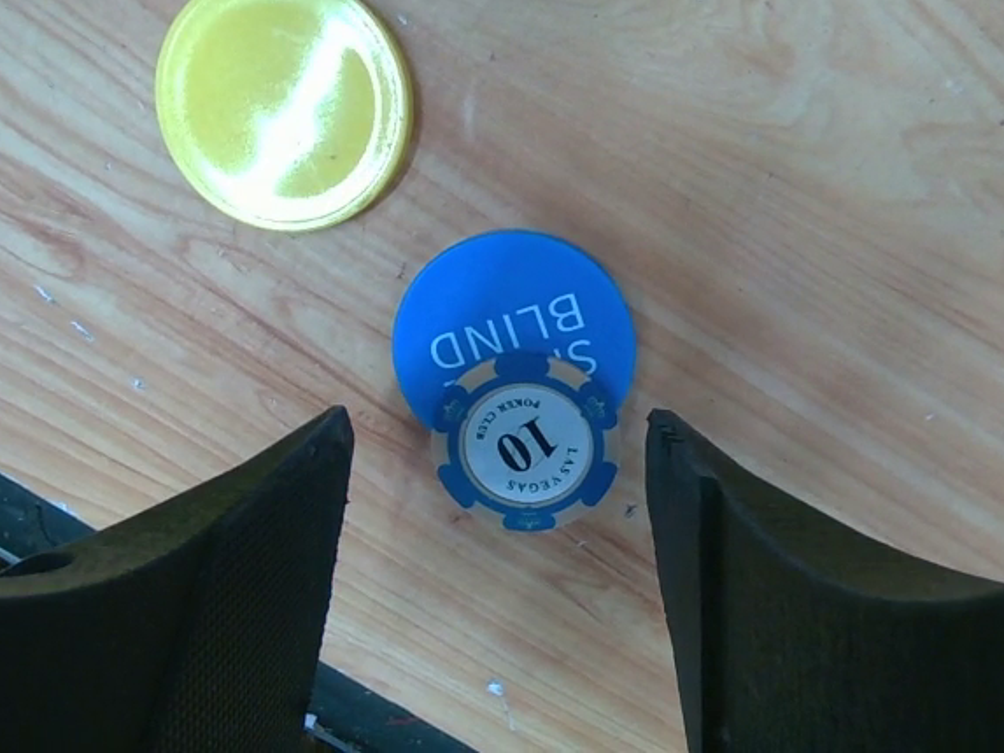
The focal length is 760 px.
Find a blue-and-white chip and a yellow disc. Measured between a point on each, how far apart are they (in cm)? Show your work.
Blue-and-white chip: at (524, 419), depth ≈ 15.5 cm
Yellow disc: at (282, 77), depth ≈ 14.4 cm
Difference in the image plane ≈ 8.1 cm
Depth difference = 15.5 − 14.4 = 1.1 cm
Total distance = √(difference in the image plane² + depth difference²) = √(8.1² + 1.1²) = 8.2 cm
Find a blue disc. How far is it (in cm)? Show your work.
Position in the image: (514, 293)
Edges: (393, 338), (626, 307)
Size in pixels = √((626 − 393)² + (338 − 307)²) = 235 px
Actual size ≈ 4.8 cm
Distance from the camera = focal length × actual size ÷ size in pixels = 760 × 4.8 ÷ 235 = 15.5 cm
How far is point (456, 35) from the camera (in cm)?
14.5
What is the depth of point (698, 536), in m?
0.10
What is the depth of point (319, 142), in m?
0.15
